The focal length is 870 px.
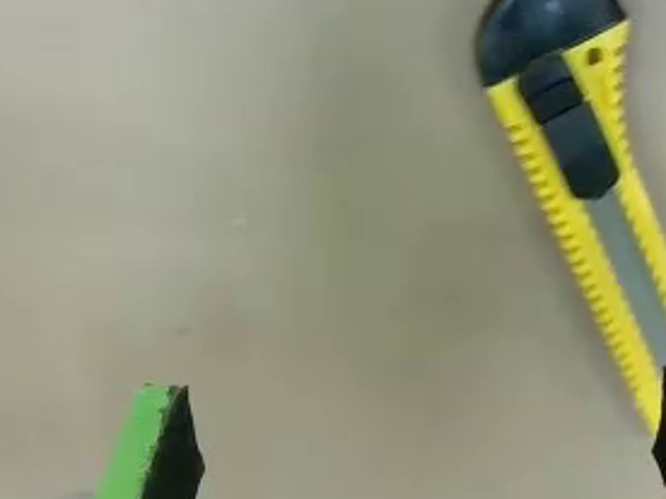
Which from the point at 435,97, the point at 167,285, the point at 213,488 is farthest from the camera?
the point at 213,488

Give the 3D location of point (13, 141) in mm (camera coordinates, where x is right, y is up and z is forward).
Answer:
(-83, 27, 214)

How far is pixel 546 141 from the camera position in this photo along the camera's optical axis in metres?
0.198

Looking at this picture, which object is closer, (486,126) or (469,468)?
(486,126)

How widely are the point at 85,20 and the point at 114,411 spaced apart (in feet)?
0.363

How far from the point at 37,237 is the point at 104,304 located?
26 millimetres

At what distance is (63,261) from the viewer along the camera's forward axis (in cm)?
22.6

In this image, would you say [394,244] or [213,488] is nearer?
[394,244]

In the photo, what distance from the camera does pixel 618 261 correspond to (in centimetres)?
21.4

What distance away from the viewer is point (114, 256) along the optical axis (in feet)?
0.739

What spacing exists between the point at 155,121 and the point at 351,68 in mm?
50

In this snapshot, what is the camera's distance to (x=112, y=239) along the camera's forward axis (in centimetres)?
22.3

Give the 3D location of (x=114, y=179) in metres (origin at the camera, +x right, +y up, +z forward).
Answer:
(-0.056, 0.017, 0.217)

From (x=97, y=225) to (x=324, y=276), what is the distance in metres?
0.061

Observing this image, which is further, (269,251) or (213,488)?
(213,488)

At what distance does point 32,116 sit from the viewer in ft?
0.693

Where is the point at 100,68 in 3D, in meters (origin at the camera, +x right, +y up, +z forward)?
(-0.058, 0.044, 0.206)

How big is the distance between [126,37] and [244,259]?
6.4 cm

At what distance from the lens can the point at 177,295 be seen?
0.751ft

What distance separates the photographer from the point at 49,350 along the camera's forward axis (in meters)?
0.237

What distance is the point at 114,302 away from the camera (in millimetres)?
230

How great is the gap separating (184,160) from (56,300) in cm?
5.6

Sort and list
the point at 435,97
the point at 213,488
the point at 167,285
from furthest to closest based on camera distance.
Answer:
the point at 213,488
the point at 167,285
the point at 435,97
